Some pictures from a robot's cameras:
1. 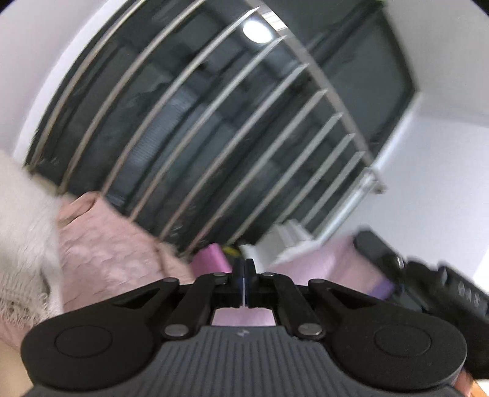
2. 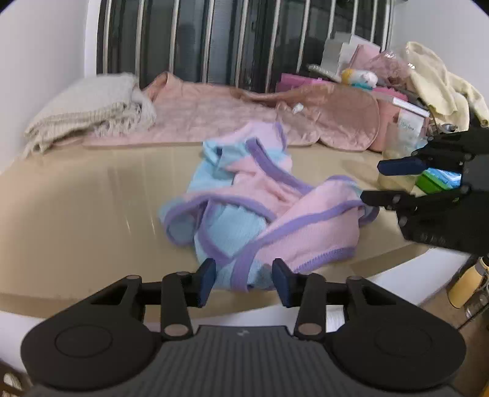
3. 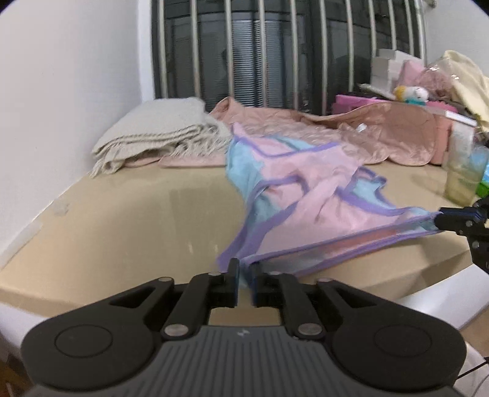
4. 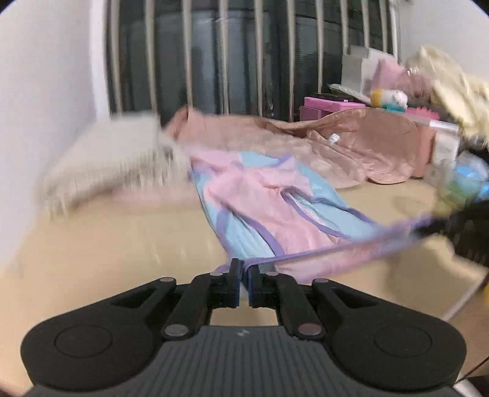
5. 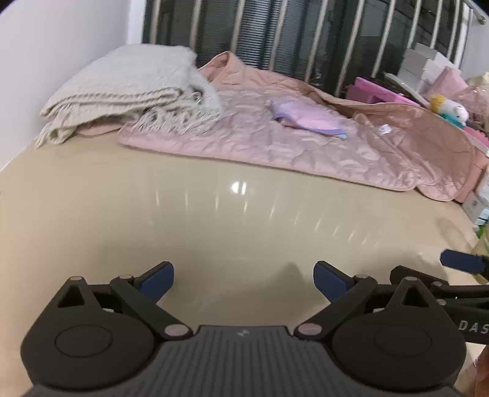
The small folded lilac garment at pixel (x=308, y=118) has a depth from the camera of forty-one centimetres.
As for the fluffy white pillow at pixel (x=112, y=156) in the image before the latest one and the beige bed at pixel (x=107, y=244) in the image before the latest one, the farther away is the fluffy white pillow.
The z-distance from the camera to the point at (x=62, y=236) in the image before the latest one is twenty-nine centimetres.
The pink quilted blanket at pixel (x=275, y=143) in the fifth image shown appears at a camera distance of thirty-three centimetres.
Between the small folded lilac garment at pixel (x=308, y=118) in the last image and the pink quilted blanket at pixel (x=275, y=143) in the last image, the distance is fourteen centimetres.
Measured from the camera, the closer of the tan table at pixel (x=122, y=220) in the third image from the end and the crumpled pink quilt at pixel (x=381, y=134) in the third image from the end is the tan table.
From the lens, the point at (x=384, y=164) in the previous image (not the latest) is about forty-eight centimetres away.
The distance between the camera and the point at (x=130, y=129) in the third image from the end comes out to forty-seven centimetres.
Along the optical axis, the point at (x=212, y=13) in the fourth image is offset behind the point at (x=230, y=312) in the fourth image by forty-three centimetres.
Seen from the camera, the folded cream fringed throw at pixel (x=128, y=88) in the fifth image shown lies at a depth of twenty-nine centimetres.
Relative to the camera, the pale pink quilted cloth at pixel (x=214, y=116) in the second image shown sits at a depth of fifty-six centimetres.
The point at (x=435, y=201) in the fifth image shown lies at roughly thirty-two centimetres from the camera.
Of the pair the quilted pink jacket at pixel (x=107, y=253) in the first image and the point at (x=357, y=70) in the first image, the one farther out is the point at (x=357, y=70) in the first image.
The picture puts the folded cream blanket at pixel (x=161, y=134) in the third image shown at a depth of forty-seven centimetres.
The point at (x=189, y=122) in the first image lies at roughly sixty-eight centimetres from the camera.
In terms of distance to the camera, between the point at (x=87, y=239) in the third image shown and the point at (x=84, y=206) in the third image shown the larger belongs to the point at (x=84, y=206) in the third image shown.
